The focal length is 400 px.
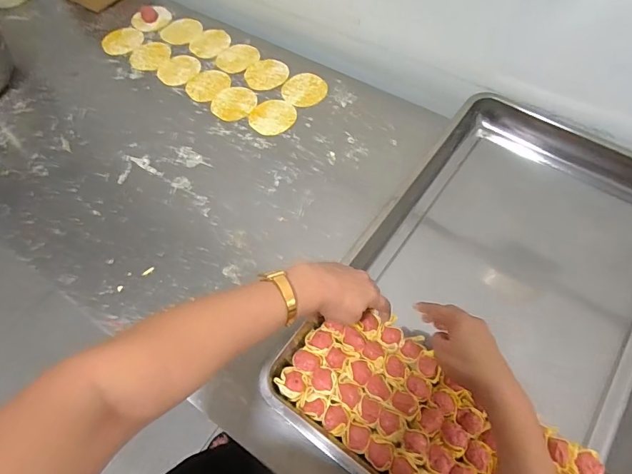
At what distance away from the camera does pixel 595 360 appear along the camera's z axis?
20.12 inches

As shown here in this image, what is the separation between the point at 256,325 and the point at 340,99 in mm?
522

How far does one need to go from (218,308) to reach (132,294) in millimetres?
303

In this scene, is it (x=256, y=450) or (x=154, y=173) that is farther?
(x=154, y=173)

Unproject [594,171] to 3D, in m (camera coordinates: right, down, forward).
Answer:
(0.447, -0.105, 0.648)

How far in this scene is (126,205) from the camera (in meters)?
0.637

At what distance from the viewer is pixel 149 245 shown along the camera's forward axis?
0.594 metres

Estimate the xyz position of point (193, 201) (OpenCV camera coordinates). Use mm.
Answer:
(-193, -56, 636)

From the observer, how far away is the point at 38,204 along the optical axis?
0.638 meters

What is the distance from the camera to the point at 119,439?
0.839 feet

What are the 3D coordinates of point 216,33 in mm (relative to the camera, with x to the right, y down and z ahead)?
(-203, -416, 827)

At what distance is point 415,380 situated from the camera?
18.47 inches

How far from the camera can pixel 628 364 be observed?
50.1 cm

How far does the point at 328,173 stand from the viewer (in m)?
0.657

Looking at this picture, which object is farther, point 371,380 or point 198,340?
point 371,380

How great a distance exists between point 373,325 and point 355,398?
89mm

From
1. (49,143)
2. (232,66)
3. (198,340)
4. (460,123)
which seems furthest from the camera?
(232,66)

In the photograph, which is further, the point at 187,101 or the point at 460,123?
the point at 187,101

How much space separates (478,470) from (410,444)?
71 mm

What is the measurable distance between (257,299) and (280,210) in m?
0.284

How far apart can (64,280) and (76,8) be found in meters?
0.639

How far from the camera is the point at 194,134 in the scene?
704 mm

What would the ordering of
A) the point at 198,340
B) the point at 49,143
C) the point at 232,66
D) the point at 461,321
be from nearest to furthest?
the point at 198,340
the point at 461,321
the point at 49,143
the point at 232,66
